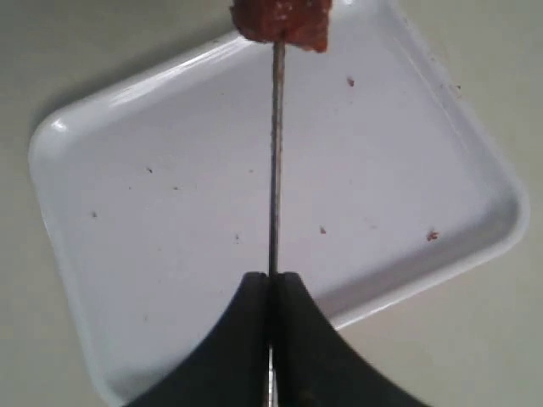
which farther point (x=200, y=57) vs point (x=428, y=354): Point (x=200, y=57).
sensor-to-point (x=501, y=116) distance: 25.0cm.
sensor-to-point (x=540, y=43) distance: 25.9cm.
point (x=466, y=294) depth from viewpoint: 22.5cm.
viewer distance to point (x=123, y=67): 29.2cm.
